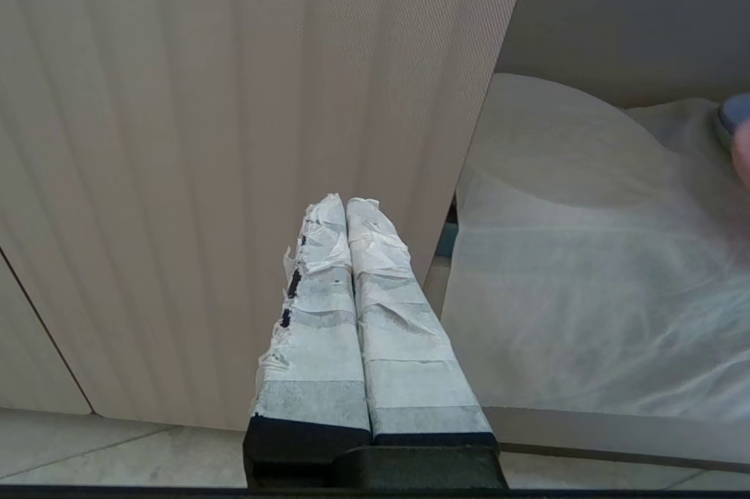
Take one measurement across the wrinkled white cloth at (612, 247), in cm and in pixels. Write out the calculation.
Physical span ≈ 35.9 cm
Opposite edges: (603, 411), (621, 111)
Span in pixels = sqrt((621 - 603)^2 + (411 - 111)^2) = 301 px
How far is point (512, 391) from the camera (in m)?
0.574
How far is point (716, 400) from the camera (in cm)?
53.5
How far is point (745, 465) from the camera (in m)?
0.696
